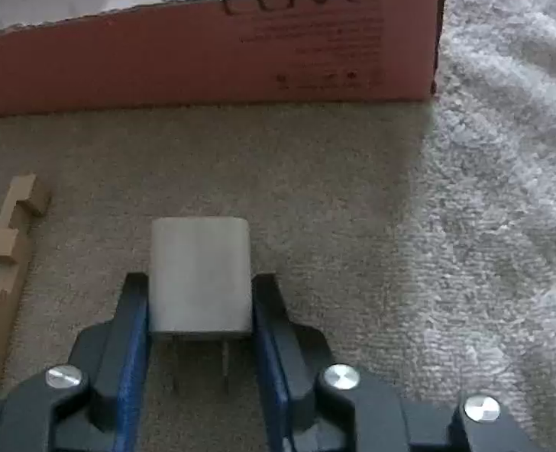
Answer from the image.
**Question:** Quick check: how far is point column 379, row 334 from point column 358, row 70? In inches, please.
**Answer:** Around 3.1 inches, point to point.

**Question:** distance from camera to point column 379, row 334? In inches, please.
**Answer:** Maybe 4.7 inches.

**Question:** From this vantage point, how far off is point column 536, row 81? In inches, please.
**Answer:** 5.8 inches from the camera.

